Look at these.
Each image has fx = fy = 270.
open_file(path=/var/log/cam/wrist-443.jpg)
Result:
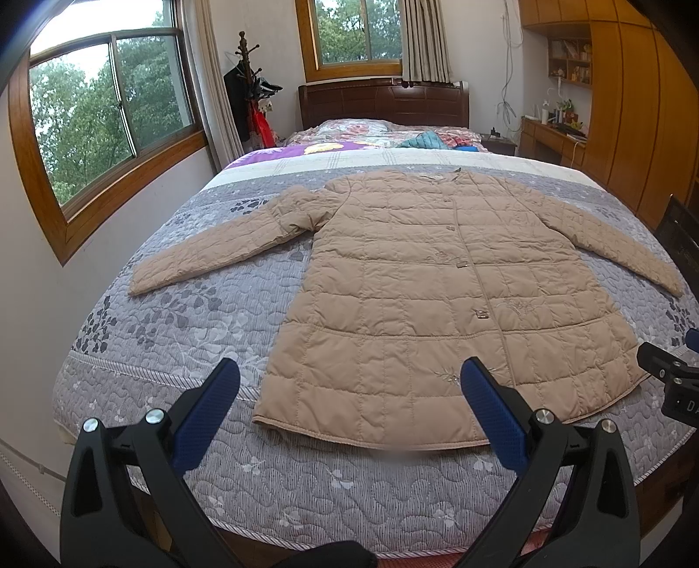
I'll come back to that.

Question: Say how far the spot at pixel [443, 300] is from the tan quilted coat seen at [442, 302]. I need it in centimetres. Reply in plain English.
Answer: They're about 0.3 cm apart.

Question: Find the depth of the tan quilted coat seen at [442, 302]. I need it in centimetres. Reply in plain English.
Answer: Its depth is about 30.1 cm.

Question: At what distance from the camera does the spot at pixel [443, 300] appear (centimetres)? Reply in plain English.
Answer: It's 30.3 cm away.

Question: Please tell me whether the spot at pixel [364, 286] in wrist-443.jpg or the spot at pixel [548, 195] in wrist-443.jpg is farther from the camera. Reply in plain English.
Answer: The spot at pixel [548, 195] in wrist-443.jpg is further away.

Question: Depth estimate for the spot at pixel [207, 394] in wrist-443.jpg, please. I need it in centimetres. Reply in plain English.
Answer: I'd estimate 8.2 cm.

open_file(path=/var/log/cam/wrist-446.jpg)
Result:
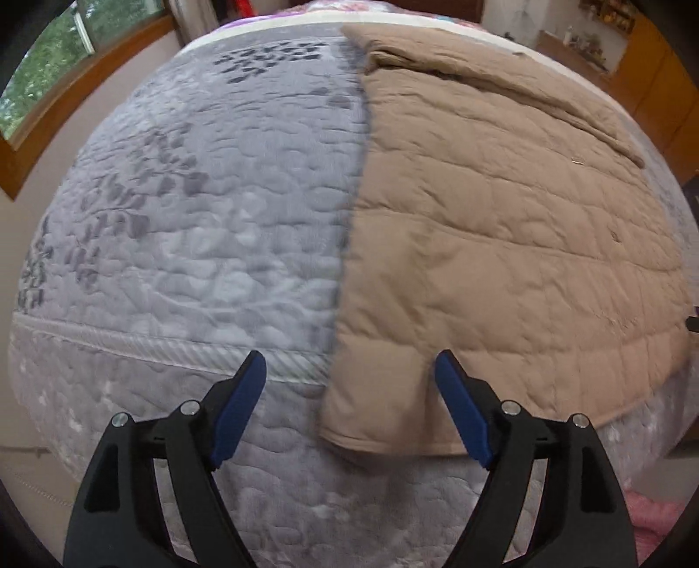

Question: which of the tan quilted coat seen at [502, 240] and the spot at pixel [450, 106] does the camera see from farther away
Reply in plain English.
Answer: It's the spot at pixel [450, 106].

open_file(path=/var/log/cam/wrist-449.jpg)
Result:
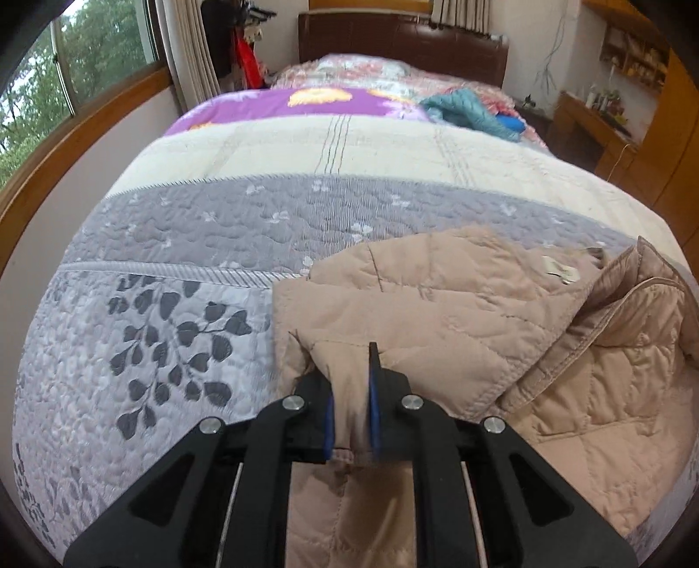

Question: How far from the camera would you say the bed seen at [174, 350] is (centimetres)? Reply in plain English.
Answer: Somewhere near 18.9 cm.

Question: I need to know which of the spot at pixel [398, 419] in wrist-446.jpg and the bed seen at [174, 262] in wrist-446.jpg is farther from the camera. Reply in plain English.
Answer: I'd go with the bed seen at [174, 262] in wrist-446.jpg.

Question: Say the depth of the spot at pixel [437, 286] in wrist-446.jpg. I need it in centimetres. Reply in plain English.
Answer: I'd estimate 13.8 cm.

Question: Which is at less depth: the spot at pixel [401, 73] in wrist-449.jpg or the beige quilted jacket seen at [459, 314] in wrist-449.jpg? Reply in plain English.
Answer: The beige quilted jacket seen at [459, 314] in wrist-449.jpg.

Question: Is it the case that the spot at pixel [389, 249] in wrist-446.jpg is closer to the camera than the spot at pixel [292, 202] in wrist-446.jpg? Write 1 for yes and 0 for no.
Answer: 1

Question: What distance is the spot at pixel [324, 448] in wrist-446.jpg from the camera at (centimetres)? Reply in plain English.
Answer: I'd say 11.4 cm.

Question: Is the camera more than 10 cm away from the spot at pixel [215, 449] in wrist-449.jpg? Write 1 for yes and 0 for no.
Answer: 0

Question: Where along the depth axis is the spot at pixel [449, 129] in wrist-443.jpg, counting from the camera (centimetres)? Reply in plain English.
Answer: I'd say 222.3 cm.

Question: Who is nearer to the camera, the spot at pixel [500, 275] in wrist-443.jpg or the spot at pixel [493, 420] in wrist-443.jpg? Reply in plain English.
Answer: I'd say the spot at pixel [493, 420] in wrist-443.jpg.

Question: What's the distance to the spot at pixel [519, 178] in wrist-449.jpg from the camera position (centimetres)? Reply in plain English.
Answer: Roughly 31.6 cm.

